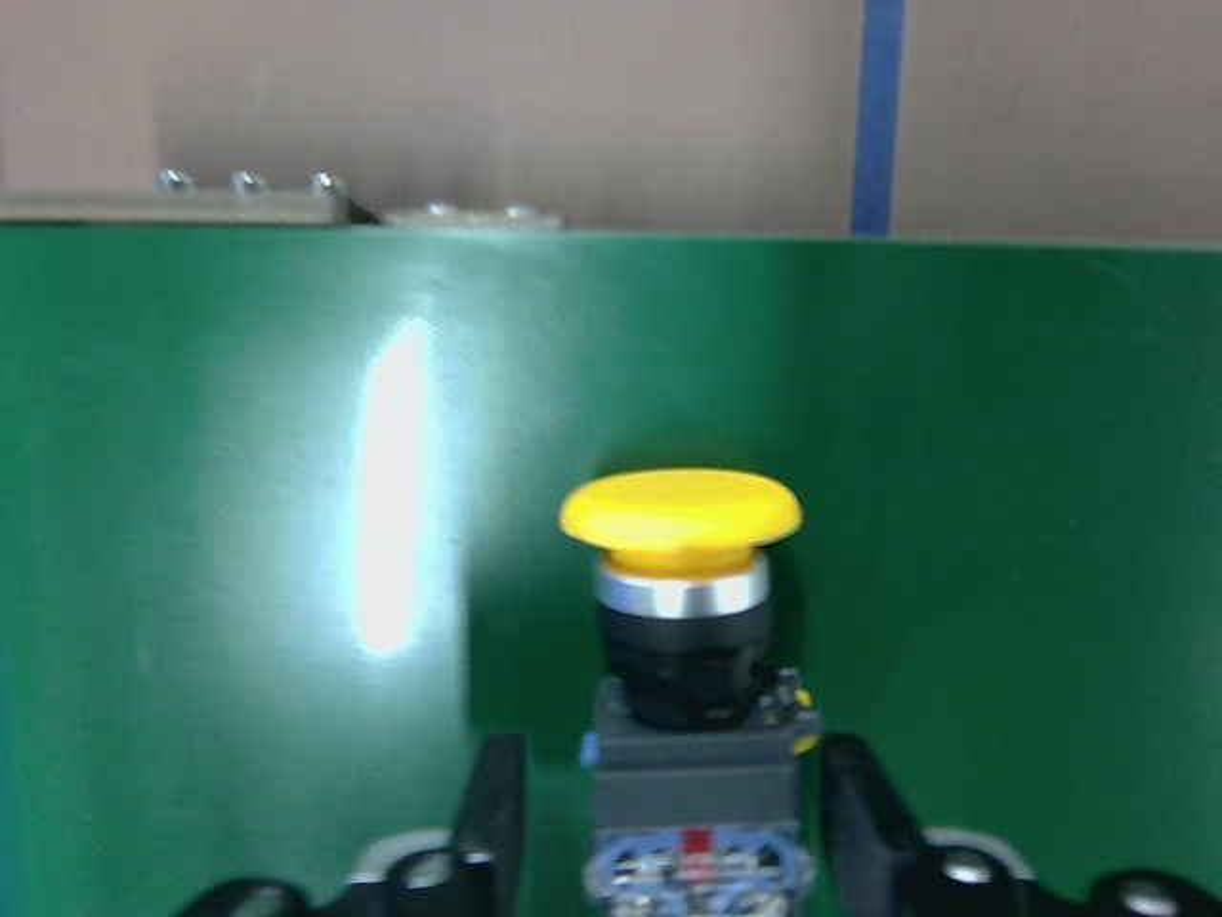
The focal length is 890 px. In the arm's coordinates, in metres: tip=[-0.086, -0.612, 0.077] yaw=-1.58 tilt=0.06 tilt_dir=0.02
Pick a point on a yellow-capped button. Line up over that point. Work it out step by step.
Yellow-capped button: pixel (680, 524)
Spot straight below the gripper: (684, 779)
Gap right in the image ≈ 0.000 m
Gap up in the image ≈ 0.048 m
Image right, in the arm's axes = (cos(yaw), sin(yaw)) = (cos(-1.58), sin(-1.58)) = (-0.009, -1.000)
Image up, in the arm's axes = (-sin(yaw), cos(yaw)) = (1.000, -0.009)
Move = gap right × image right + gap up × image up = 0.000 × (-0.009, -1.000) + 0.048 × (1.000, -0.009) = (0.048, 0.000) m
New position = tip + move = (-0.086, -0.612) + (0.048, 0.000) = (-0.038, -0.612) m
Length of the move = √(0.048² + 0.000²) = 0.048 m
Already lined up (within 0.02 m)? 0.048 ≥ 0.02, so no
